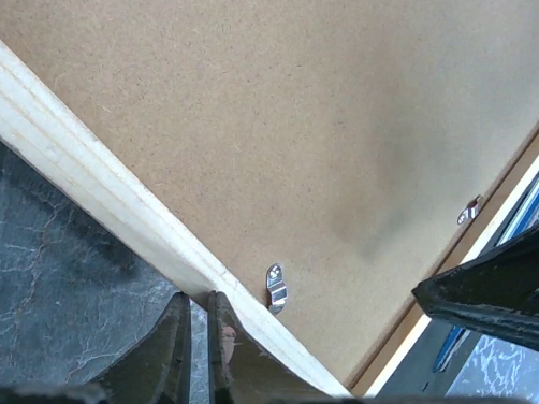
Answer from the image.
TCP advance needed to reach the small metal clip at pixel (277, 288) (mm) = 23
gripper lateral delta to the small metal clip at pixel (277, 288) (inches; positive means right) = 1.2
